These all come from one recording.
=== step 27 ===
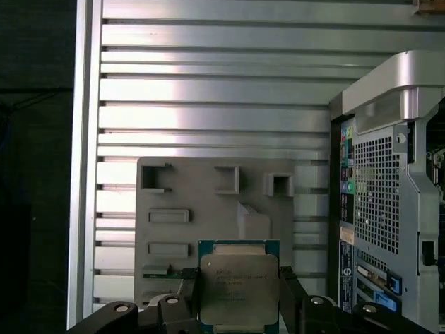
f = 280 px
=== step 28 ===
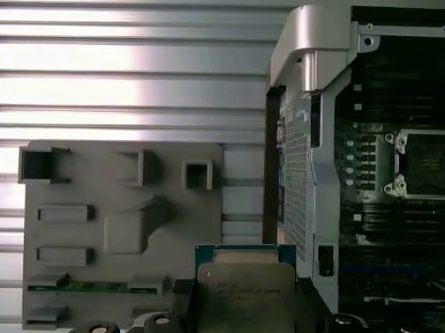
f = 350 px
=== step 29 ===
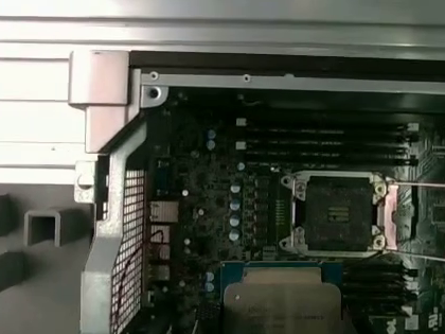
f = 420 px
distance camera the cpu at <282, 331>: 15 cm.
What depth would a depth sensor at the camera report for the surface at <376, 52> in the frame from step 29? 39 cm.
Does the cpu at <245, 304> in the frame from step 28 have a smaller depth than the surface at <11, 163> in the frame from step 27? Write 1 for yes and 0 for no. 1
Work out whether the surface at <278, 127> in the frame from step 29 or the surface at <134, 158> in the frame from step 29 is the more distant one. The surface at <278, 127> in the frame from step 29.
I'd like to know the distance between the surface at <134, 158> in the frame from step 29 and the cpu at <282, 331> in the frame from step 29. 14 cm.
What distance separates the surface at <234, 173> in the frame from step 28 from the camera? 40 cm.
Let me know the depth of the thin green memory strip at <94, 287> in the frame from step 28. 37 cm.
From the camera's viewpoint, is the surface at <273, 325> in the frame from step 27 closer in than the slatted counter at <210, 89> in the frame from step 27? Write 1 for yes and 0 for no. 1
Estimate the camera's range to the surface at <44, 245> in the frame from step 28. 39 cm.
